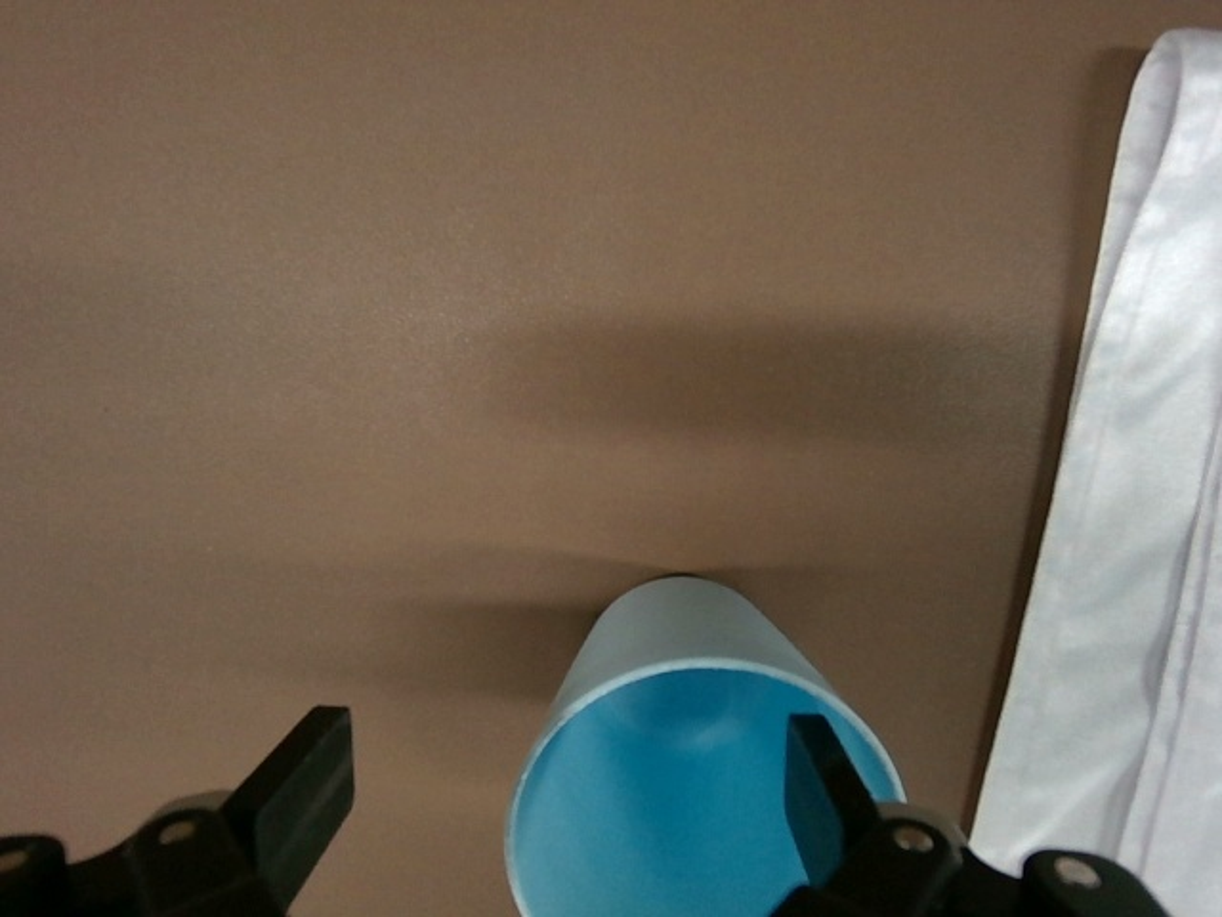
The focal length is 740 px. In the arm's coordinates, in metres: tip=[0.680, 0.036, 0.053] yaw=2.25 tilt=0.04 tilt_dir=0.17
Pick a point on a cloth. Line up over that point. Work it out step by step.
Cloth: pixel (1104, 765)
Going straight down, the gripper lands at: (586, 654)
Offset right in the picture ≈ 0.154 m
Offset up in the picture ≈ -0.036 m
Picture right, in the arm's axes = (cos(yaw), sin(yaw)) = (cos(2.25), sin(2.25)) = (-0.628, 0.778)
Picture up, in the arm's axes = (-sin(yaw), cos(yaw)) = (-0.778, -0.628)
Move = offset right * picture right + offset up * picture up = 0.154 * (-0.628, 0.778) + (-0.036) * (-0.778, -0.628) = (-0.069, 0.142) m
Goal = tip + move = (0.680, 0.036) + (-0.069, 0.142) = (0.611, 0.178) m
Length of the move = sqrt((-0.069)^2 + 0.142^2) = 0.158 m
Lined up to begin with (within 0.02 m)? 0.158 >= 0.02, so no
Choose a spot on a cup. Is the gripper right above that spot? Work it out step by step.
Cup: pixel (646, 810)
Going straight down, the gripper lands at: (586, 654)
Offset right in the picture ≈ 0.017 m
Offset up in the picture ≈ -0.032 m
Picture right, in the arm's axes = (cos(yaw), sin(yaw)) = (cos(2.25), sin(2.25)) = (-0.628, 0.778)
Picture up, in the arm's axes = (-sin(yaw), cos(yaw)) = (-0.778, -0.628)
Move = offset right * picture right + offset up * picture up = 0.017 * (-0.628, 0.778) + (-0.032) * (-0.778, -0.628) = (0.014, 0.033) m
Goal = tip + move = (0.680, 0.036) + (0.014, 0.033) = (0.694, 0.069) m
Length of the move = sqrt(0.014^2 + 0.033^2) = 0.036 m
Lined up (within 0.02 m)? 0.036 >= 0.02, so no
